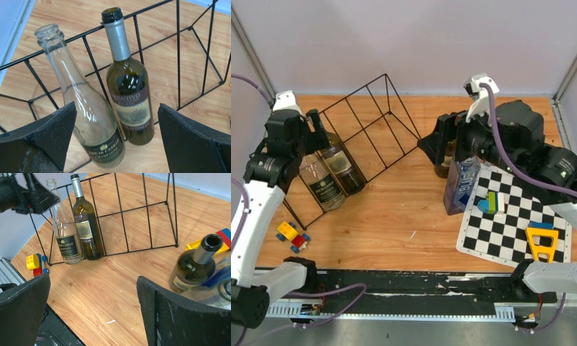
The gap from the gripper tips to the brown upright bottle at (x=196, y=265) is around 25.5 cm.
